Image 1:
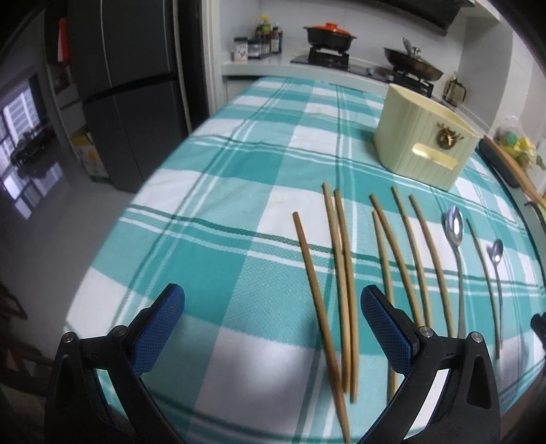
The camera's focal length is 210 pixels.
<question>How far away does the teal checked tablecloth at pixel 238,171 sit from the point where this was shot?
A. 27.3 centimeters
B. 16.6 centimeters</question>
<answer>A</answer>
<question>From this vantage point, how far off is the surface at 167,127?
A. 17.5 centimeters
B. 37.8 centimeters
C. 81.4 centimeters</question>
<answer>C</answer>
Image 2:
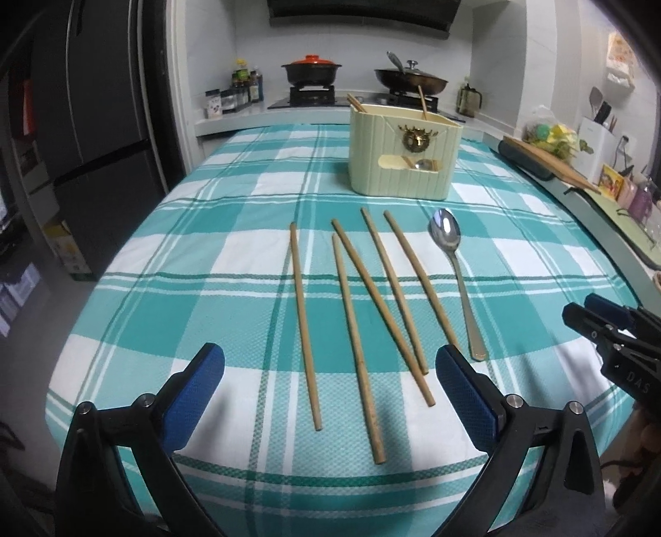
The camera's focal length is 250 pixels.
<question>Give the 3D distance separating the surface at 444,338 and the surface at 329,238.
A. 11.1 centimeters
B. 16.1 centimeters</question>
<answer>B</answer>
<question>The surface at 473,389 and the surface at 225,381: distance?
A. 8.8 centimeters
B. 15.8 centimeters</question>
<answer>B</answer>
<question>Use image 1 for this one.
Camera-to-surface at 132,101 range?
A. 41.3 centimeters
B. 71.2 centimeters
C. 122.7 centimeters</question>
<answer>B</answer>
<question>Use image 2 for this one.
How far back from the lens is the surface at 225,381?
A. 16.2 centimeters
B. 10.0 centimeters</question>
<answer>A</answer>
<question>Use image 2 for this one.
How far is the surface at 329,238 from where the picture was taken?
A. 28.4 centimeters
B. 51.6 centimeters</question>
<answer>A</answer>
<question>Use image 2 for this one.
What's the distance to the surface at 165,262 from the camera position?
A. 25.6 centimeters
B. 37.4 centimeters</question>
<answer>A</answer>
